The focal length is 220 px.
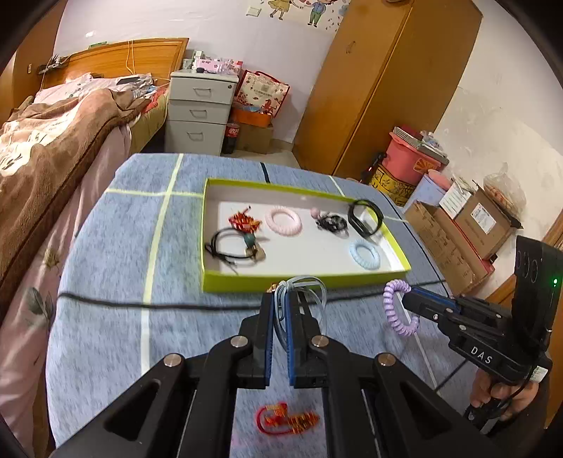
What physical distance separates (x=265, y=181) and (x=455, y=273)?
70.3 cm

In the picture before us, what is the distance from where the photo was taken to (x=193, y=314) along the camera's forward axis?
0.17 m

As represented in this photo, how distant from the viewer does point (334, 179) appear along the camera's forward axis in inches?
17.96

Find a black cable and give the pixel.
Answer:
(333, 223)

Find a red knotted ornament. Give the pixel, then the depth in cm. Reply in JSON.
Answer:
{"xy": [285, 419], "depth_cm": 13.1}

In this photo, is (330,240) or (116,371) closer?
(116,371)

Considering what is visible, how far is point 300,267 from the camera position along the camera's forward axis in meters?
0.25

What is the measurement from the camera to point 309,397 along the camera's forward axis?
152 mm

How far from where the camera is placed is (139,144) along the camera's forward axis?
774mm

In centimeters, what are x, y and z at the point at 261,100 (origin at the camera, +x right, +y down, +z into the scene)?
(-12.3, -102.6, 132.6)

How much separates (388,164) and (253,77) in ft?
3.55

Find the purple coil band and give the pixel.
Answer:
[399,310]

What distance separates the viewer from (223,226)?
261mm

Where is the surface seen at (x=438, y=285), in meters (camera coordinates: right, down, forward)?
(0.303, 0.080, 0.322)

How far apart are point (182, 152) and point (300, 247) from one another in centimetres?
128.3

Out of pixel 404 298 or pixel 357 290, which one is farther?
pixel 357 290

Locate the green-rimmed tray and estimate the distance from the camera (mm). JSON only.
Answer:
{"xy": [303, 280], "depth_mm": 144}

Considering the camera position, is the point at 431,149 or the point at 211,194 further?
the point at 431,149

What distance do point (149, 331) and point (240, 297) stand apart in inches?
3.66

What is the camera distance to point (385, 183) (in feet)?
3.45

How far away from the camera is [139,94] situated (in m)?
0.86
